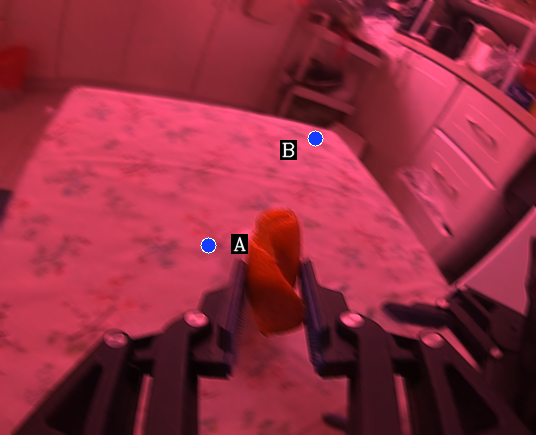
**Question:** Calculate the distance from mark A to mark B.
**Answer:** Around 0.320 m.

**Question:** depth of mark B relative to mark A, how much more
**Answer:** 0.238 m behind.

